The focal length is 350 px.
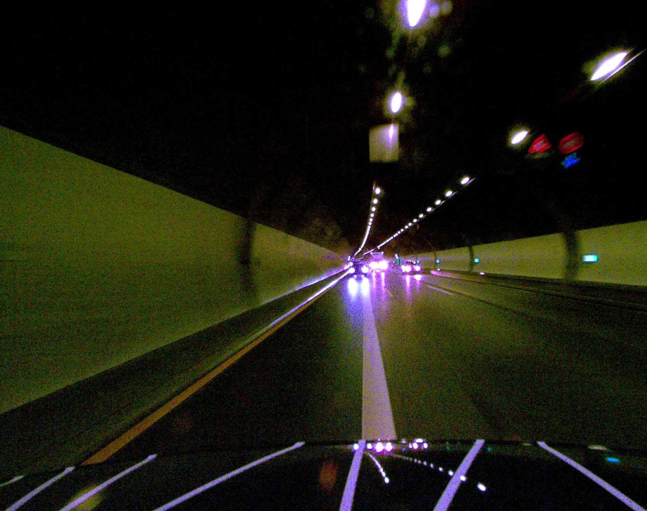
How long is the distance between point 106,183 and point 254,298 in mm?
7064

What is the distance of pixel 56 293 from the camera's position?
491 cm

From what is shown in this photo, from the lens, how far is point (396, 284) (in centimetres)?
2288

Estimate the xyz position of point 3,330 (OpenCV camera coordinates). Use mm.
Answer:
(-3425, 817, 4200)

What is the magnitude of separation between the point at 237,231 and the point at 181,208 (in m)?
3.48

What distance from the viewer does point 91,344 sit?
5238 millimetres

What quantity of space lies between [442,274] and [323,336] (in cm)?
2690

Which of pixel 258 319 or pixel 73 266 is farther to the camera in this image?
pixel 258 319

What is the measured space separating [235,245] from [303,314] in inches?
121

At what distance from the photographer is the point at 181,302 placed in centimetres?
774

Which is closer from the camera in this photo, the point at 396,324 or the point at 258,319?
the point at 396,324

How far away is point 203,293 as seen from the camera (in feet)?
28.7

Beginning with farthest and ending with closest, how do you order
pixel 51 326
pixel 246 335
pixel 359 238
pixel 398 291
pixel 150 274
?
pixel 359 238 → pixel 398 291 → pixel 246 335 → pixel 150 274 → pixel 51 326

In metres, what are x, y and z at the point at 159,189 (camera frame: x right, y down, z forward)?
(-2.98, -1.21, 6.91)

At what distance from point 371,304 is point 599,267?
13.8 metres

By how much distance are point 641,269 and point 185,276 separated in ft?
61.6

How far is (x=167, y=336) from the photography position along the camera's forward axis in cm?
690

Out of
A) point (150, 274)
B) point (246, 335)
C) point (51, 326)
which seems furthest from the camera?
point (246, 335)

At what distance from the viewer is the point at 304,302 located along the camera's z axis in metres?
14.6

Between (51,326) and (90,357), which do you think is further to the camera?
(90,357)

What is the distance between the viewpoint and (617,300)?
365 inches

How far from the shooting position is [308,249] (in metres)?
24.9

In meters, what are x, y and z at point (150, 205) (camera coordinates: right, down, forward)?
(-3.08, -0.90, 6.79)
